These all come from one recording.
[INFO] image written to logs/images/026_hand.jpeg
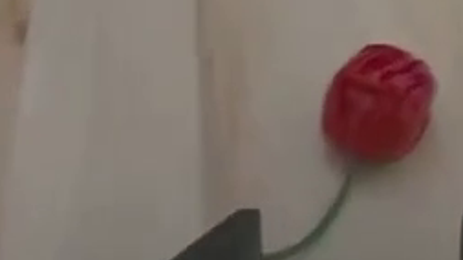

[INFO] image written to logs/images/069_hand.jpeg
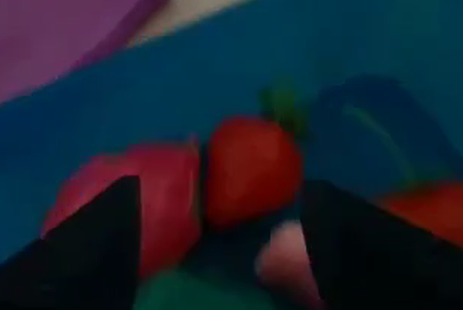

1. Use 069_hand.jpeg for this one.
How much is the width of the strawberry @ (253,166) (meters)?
0.032
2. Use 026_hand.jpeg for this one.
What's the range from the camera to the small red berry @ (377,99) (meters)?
0.123
